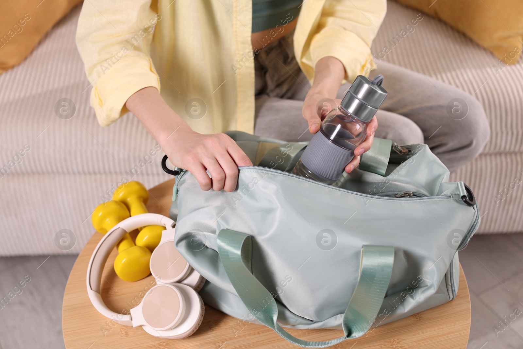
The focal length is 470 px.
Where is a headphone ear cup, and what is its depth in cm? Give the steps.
Position in the image: (187, 318)
Opposite edges: (167, 338), (199, 295)
Size in pixels = sqrt((199 - 167)^2 + (338 - 295)^2) = 54 px
True size ≈ 7.5 cm
Distance = focal length * true size / size in pixels = 470 * 7.5 / 54 = 65.3 cm
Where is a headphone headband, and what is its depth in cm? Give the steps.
Position in the image: (107, 251)
Opposite edges: (93, 304), (139, 214)
Size in pixels = sqrt((139 - 93)^2 + (304 - 214)^2) = 101 px
True size ≈ 16.3 cm
Distance = focal length * true size / size in pixels = 470 * 16.3 / 101 = 75.9 cm
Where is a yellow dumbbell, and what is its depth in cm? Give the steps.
Position in the image: (126, 247)
Opposite edges: (102, 203), (140, 279)
Size in pixels = sqrt((140 - 102)^2 + (279 - 203)^2) = 85 px
True size ≈ 13.4 cm
Distance = focal length * true size / size in pixels = 470 * 13.4 / 85 = 74.1 cm
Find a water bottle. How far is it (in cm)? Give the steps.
Position in the image: (342, 131)
Opposite edges: (310, 178), (380, 75)
Size in pixels = sqrt((380 - 310)^2 + (178 - 75)^2) = 125 px
True size ≈ 16.9 cm
Distance = focal length * true size / size in pixels = 470 * 16.9 / 125 = 63.5 cm
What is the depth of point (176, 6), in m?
0.863
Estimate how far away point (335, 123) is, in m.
0.647
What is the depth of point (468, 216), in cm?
65.1
